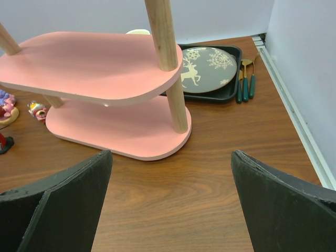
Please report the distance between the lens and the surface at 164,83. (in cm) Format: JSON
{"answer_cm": 30.0}

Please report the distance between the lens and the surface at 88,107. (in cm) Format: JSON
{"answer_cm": 54.2}

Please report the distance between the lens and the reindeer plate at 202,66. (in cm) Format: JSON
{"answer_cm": 60.7}

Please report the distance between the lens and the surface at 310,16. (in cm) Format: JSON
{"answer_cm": 45.8}

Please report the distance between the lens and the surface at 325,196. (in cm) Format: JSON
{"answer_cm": 6.6}

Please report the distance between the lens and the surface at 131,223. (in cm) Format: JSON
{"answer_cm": 37.4}

